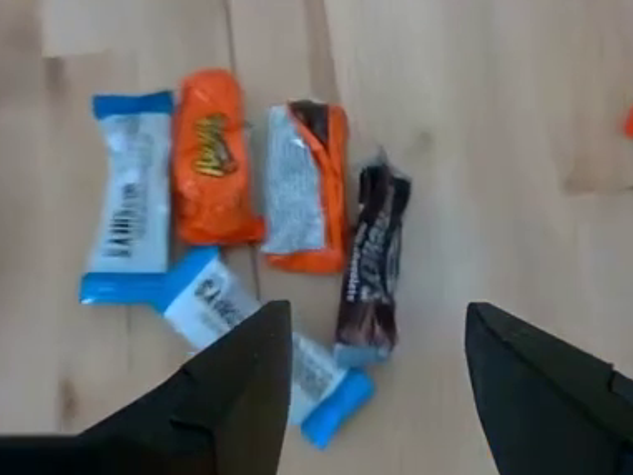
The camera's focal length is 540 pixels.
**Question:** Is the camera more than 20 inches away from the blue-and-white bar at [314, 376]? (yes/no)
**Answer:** no

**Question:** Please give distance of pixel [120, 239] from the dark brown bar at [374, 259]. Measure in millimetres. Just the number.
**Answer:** 100

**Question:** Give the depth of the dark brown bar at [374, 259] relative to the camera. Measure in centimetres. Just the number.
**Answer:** 20.8

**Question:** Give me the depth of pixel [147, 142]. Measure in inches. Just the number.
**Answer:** 8.7

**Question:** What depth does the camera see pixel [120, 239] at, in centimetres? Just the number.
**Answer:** 21.4

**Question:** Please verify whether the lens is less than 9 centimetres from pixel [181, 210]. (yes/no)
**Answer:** no

